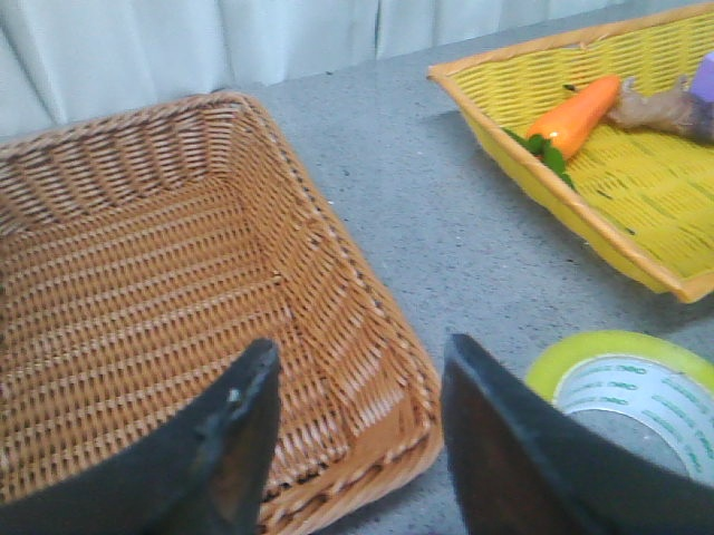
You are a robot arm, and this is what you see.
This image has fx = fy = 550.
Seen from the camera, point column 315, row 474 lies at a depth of 270 millimeters.
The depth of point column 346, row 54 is 603 millimeters.
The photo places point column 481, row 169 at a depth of 470 millimeters.
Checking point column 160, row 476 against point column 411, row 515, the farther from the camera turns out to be point column 411, row 515.
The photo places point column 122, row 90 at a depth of 541 millimeters.
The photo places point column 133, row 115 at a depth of 415 millimeters.
